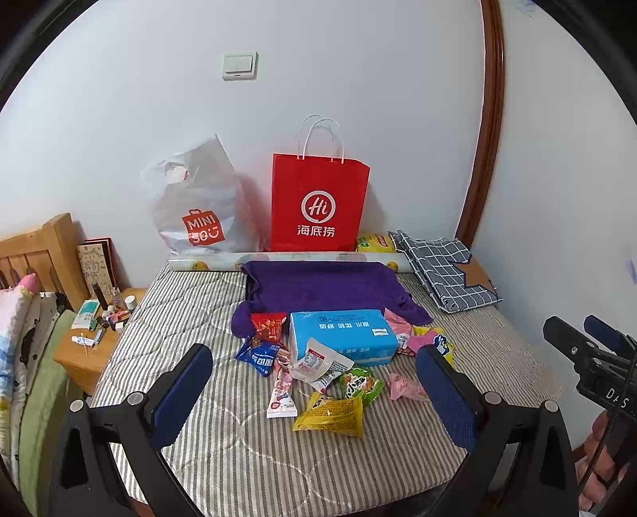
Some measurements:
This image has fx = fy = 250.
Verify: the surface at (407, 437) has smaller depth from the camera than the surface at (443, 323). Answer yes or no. Yes.
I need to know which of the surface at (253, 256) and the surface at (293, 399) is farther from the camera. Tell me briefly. The surface at (253, 256) is further away.
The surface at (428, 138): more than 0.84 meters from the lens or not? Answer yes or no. No.
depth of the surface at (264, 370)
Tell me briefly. 0.332 meters.
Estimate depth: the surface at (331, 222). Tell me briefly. Looks like 0.611 meters.
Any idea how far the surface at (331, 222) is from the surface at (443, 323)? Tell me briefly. About 0.365 meters apart.
